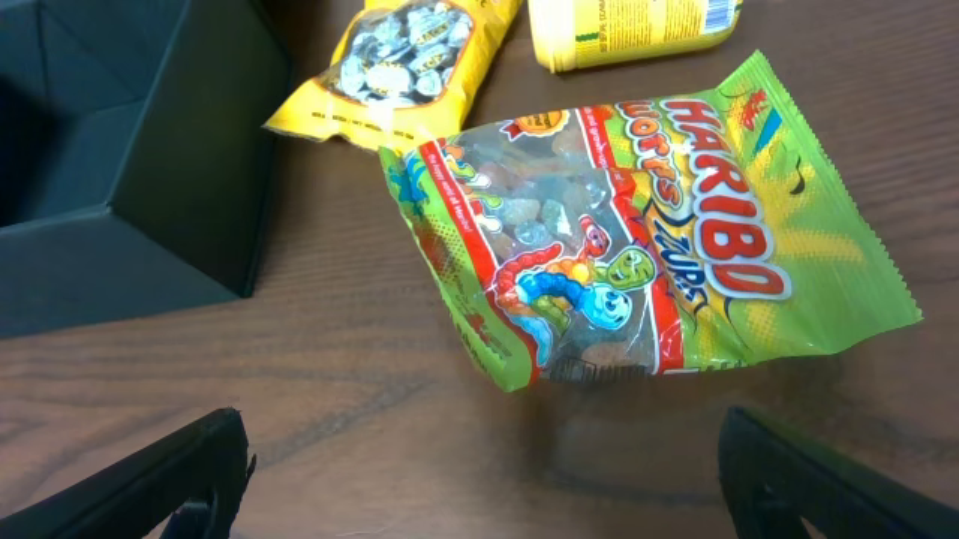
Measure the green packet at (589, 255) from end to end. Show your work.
True size ≈ 13.6 cm
Edge pixels: (442, 294), (844, 190)
Apparent size = √((844 - 442)² + (294 - 190)²) = 415 px
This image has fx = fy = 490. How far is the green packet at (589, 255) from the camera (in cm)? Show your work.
Distance from the camera = focal length · true size / apparent size = 490 · 13.6 / 415 = 16.1 cm
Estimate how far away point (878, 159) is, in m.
0.20
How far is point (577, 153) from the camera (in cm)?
19.7
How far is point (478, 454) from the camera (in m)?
0.18
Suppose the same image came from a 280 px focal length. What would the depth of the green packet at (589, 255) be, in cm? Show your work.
Distance from the camera = focal length · true size / apparent size = 280 · 13.6 / 415 = 9.2 cm
